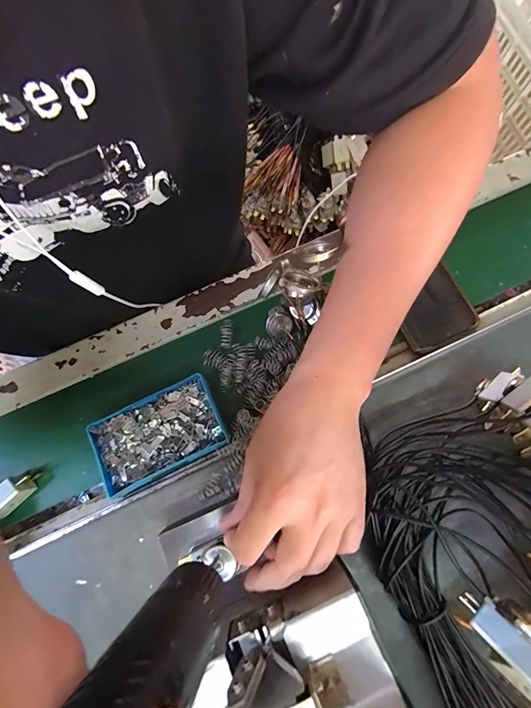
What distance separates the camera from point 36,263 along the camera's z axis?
256 mm

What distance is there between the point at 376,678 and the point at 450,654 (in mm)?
88

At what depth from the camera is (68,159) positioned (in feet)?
0.654

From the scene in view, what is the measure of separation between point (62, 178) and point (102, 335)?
7.03 inches

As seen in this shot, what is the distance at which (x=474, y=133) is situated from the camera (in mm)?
213

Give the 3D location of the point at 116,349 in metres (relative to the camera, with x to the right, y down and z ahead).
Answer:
(-0.153, -0.005, 0.352)

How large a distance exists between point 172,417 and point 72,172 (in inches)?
8.34

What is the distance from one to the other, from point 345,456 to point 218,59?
0.247m

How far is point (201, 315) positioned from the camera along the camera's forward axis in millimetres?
360

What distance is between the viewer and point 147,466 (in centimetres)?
31.6

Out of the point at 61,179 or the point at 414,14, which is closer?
the point at 414,14

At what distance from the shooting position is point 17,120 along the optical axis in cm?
17.4

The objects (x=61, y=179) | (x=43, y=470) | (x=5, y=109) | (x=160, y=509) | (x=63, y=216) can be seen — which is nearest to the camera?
(x=5, y=109)

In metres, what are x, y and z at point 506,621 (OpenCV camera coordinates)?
(0.141, 0.157, 0.202)

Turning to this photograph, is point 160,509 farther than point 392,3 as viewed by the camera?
Yes

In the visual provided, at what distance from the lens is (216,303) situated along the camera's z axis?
364 mm

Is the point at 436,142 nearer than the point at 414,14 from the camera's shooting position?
No

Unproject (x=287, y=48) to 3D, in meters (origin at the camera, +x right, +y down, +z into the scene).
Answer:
(0.012, -0.166, 0.187)

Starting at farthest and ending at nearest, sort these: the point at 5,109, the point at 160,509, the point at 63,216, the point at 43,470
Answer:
the point at 43,470 > the point at 160,509 > the point at 63,216 > the point at 5,109

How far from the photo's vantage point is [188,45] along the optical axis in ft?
0.592

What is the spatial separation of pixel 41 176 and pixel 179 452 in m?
0.233

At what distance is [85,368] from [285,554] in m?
0.259

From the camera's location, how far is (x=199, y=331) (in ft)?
1.167
